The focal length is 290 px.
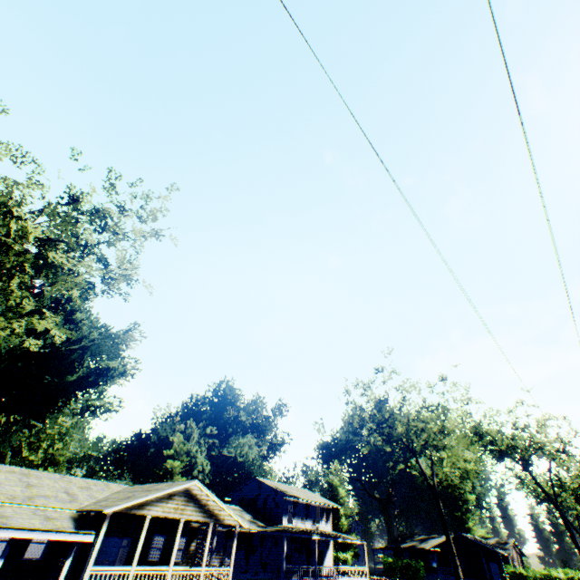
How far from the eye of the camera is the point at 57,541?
60.8 ft

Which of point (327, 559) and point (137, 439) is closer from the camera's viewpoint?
point (327, 559)

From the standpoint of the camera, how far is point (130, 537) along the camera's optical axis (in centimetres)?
2048

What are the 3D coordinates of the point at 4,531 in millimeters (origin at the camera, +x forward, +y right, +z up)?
(13922, -13726, -11594)

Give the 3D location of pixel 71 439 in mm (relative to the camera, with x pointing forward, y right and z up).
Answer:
(68688, -51838, -35310)

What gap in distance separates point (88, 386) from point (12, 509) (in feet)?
111

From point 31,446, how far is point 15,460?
343 cm

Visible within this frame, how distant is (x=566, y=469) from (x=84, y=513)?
65.1 metres

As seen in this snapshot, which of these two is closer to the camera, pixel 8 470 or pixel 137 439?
pixel 8 470

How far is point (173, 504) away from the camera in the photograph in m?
19.9

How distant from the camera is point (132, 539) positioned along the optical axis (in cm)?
2052

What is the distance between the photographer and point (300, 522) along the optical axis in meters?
36.5

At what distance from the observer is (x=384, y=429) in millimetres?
36281

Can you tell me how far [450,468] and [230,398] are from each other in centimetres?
4061

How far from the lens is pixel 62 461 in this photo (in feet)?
211

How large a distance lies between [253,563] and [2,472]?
965 inches

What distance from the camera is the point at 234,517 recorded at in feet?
73.0

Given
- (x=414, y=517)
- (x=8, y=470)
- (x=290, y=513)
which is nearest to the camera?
(x=8, y=470)

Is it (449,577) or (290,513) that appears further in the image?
(449,577)

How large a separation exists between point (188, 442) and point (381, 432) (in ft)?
107

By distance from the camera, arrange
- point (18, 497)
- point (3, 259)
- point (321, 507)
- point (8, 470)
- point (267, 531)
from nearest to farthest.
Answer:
point (3, 259) → point (18, 497) → point (8, 470) → point (267, 531) → point (321, 507)

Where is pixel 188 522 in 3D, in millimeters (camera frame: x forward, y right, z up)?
(24641, -8663, -19751)

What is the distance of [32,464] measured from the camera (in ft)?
204
